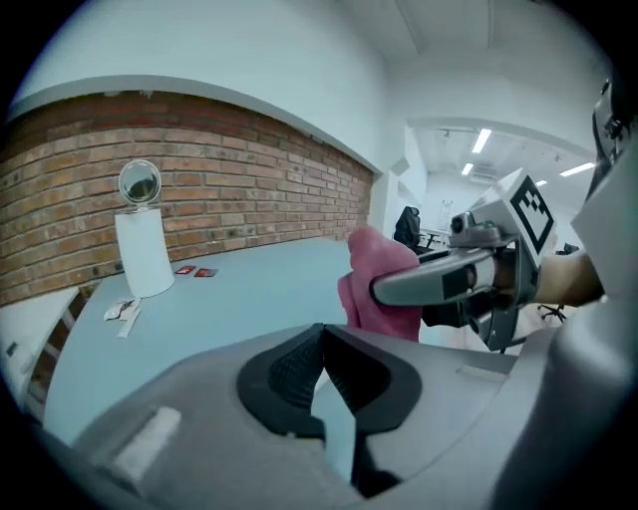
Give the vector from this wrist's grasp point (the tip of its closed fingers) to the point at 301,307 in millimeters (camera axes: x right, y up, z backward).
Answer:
(-54, -78, -222)

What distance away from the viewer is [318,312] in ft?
1.051

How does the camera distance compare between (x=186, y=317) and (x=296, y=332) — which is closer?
(x=296, y=332)

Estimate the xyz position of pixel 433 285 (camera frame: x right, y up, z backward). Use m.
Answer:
(0.082, -0.026, -0.094)

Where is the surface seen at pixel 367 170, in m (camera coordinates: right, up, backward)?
(0.487, 0.848, -1.462)

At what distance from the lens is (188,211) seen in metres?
0.473

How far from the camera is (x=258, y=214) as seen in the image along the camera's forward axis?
2.344 ft

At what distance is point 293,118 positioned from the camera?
0.594m

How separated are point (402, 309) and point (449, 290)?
45 millimetres

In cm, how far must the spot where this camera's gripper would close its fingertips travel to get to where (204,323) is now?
28.4

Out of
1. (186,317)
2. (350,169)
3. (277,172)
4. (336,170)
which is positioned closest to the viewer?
(186,317)

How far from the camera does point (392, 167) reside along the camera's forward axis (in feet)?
4.786

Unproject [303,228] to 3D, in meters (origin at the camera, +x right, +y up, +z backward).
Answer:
(-0.118, 0.141, -0.970)

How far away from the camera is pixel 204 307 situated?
278 millimetres

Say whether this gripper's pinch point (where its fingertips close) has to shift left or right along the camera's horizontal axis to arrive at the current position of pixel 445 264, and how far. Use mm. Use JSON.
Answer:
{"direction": "right", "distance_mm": 85}

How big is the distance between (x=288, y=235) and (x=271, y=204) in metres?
0.213

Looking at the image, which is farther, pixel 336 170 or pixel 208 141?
pixel 336 170

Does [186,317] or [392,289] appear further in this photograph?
[186,317]

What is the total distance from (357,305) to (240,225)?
2.266 ft

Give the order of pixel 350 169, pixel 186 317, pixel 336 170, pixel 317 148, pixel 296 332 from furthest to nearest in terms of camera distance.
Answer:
pixel 350 169 → pixel 336 170 → pixel 317 148 → pixel 186 317 → pixel 296 332

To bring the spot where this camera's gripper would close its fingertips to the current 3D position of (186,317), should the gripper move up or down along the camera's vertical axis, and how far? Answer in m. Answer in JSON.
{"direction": "down", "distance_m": 0.087}

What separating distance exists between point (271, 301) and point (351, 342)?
0.304 meters

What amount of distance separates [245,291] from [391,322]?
362 mm

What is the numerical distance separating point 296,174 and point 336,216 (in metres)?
0.501

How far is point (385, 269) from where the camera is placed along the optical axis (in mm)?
126

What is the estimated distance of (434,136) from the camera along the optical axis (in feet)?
7.954

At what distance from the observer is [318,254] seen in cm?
72.1
